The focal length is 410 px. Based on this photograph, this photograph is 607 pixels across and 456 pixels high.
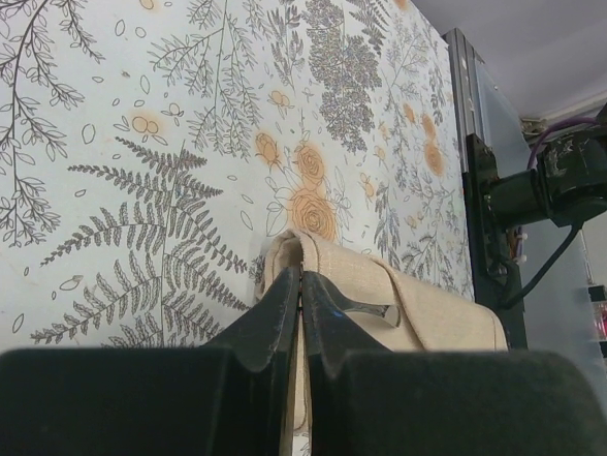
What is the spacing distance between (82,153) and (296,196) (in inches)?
5.19

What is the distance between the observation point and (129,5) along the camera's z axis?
0.717 ft

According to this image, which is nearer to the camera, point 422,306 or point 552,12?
point 422,306

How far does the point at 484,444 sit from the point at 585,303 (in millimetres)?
894

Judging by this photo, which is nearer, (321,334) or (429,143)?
(321,334)

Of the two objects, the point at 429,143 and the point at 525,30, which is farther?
the point at 525,30

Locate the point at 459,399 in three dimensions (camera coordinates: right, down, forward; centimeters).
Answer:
(1.2, 1.3, 3.1)

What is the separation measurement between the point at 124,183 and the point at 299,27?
21.2cm

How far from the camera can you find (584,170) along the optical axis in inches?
15.66

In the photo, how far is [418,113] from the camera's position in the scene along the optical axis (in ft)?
1.451

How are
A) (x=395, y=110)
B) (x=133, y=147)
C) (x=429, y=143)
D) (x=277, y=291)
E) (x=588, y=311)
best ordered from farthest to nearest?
(x=588, y=311)
(x=429, y=143)
(x=395, y=110)
(x=133, y=147)
(x=277, y=291)

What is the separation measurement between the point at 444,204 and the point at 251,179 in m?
0.255

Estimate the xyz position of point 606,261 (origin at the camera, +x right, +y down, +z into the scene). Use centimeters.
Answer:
(84.5, 9.2, 111.5)

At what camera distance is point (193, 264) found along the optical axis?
20.5 cm

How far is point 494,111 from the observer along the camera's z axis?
64.9 cm

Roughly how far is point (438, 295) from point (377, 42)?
0.266 metres

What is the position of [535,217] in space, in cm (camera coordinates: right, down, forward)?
(26.6, -1.2, 46.1)

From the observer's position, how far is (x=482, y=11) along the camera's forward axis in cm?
58.2

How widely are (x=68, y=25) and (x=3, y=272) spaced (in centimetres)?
12.1

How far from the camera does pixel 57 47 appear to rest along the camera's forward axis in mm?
185

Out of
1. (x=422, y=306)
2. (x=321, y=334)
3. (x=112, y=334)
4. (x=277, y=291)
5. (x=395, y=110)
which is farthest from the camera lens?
(x=395, y=110)

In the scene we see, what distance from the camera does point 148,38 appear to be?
0.221m

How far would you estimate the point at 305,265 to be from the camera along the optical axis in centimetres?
21.4
